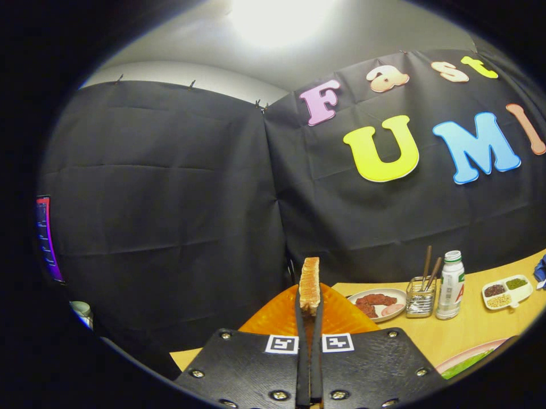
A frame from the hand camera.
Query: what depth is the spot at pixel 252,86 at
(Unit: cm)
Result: approximately 127.8 cm
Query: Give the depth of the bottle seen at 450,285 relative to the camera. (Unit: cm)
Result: approximately 18.4 cm
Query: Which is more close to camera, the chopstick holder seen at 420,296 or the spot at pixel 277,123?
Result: the chopstick holder seen at 420,296
